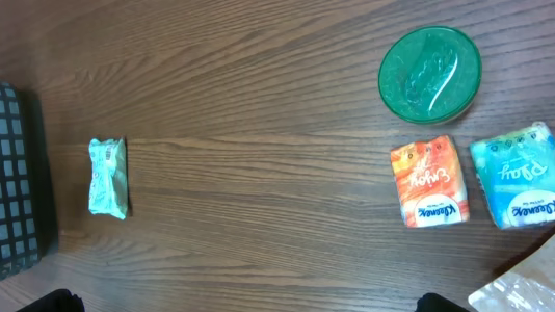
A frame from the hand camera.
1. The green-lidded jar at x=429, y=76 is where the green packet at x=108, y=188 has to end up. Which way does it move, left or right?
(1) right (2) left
1
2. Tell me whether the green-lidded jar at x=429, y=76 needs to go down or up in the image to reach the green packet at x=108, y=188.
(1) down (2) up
1
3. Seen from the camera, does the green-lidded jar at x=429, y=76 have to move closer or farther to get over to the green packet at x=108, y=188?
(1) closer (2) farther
2
